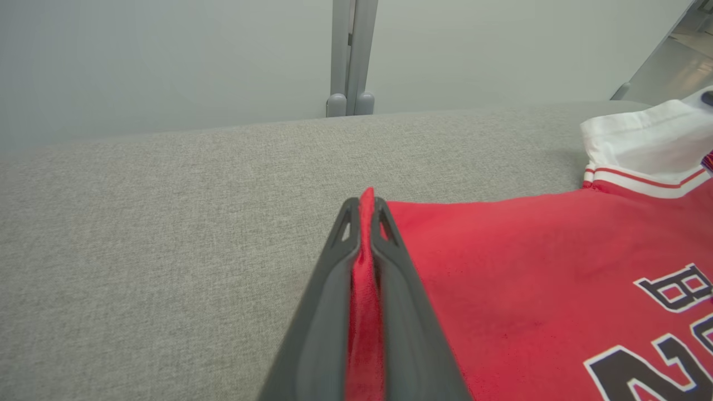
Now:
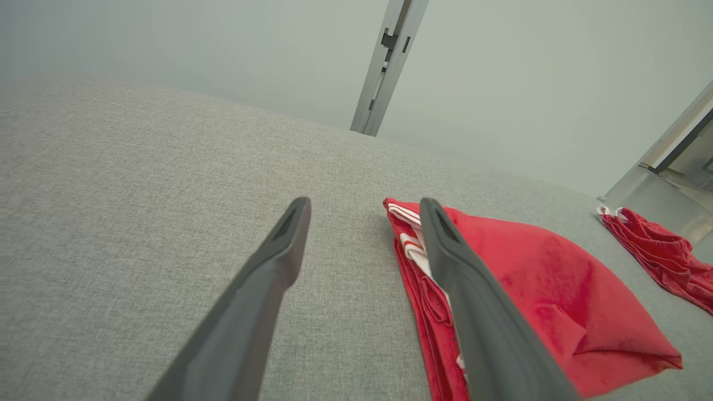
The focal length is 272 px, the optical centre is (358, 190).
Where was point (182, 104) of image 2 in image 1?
[73, 196]
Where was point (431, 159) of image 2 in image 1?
[475, 134]
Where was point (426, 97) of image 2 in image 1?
[420, 19]
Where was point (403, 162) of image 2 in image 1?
[447, 166]
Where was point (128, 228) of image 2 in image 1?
out of view
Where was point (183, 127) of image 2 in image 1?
[83, 262]
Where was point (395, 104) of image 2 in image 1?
[380, 43]
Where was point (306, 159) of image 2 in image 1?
[310, 238]
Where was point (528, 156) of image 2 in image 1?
[550, 60]
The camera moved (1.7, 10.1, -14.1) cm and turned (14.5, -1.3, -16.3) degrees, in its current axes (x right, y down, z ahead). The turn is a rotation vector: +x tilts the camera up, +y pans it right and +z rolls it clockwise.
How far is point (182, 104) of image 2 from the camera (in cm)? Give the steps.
Match in image 1: (73, 196)
Lens distortion: too large to triangulate
Depth by eye ≈ 33.1 cm
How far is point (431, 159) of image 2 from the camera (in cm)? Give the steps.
Match in image 1: (475, 134)
Lens distortion: small
With the camera's turn undone = (475, 134) rotated by (-14.5, 1.3, 16.3) degrees = (483, 239)
Parallax in y = 239 - 159 = 80 px
Pixels from centre = 239 - 190 = 49 px
Depth = (focal length × move down - pixels from centre × move ahead) / parallax = (272 × 10.1 - 49 × (-14.1)) / 80 = (2747.2 - (-690.9)) / 80 = 3438.1 / 80 = 43.0 cm
